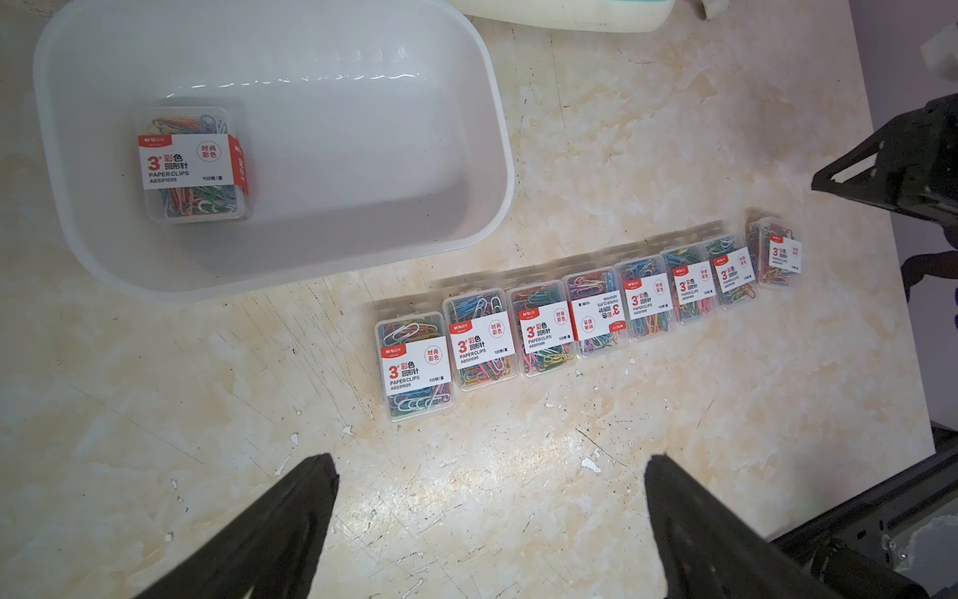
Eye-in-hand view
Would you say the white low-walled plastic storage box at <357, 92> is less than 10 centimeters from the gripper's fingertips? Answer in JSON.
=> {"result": false}
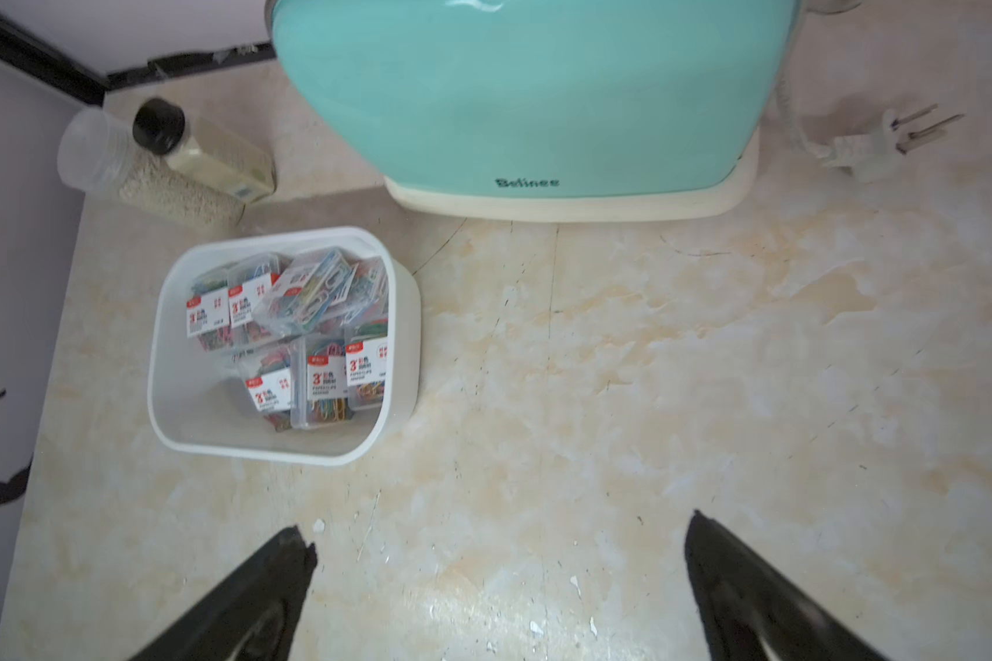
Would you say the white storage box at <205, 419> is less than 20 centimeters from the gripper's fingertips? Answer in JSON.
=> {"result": false}
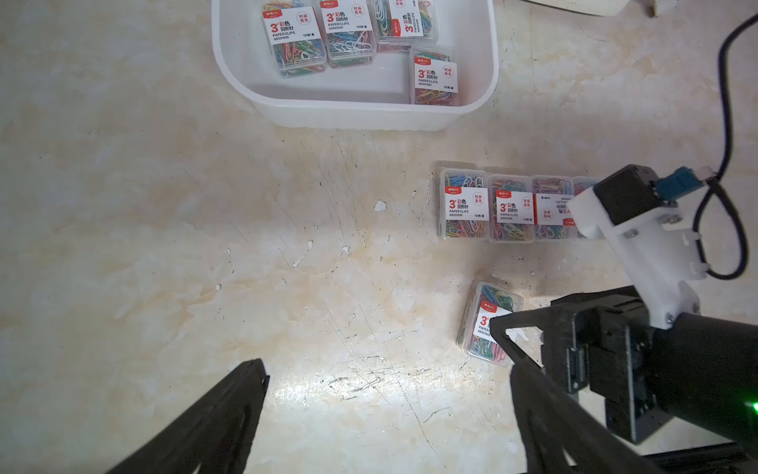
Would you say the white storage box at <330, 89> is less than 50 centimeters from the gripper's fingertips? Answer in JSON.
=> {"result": true}
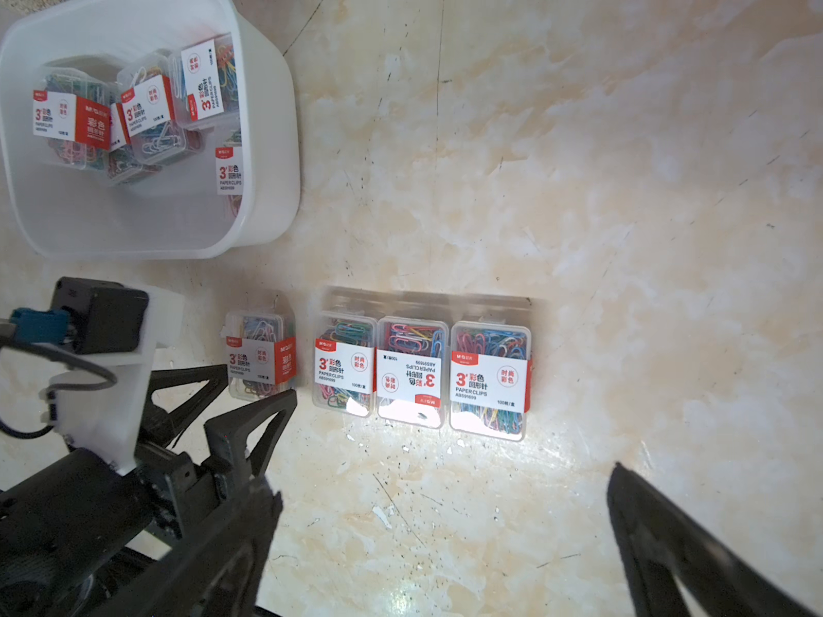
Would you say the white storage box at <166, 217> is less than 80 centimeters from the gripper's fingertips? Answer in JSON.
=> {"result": true}
